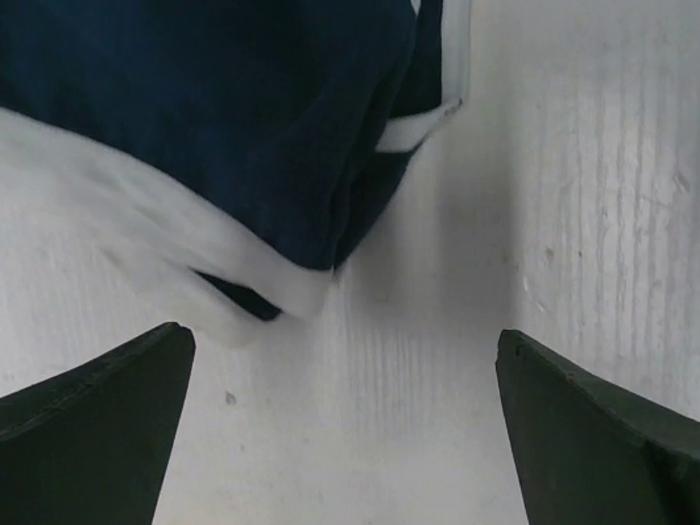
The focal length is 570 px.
From the camera, how far is the underwear at (x=201, y=98)? About 0.166 m.
From the camera, how far is the surface at (x=161, y=450)? About 0.130 m.
From the camera, how far is the surface at (x=418, y=236)? About 0.181 m.
From the camera, how far is the surface at (x=680, y=486)? About 0.061 m.
From the camera, how far is the surface at (x=444, y=413)? About 0.194 m.
From the camera, how far is the surface at (x=381, y=476)? About 0.204 m.
In this photo, does the surface at (x=446, y=119) lie less than 0.07 m from the point the shot was taken from? (yes/no) No.
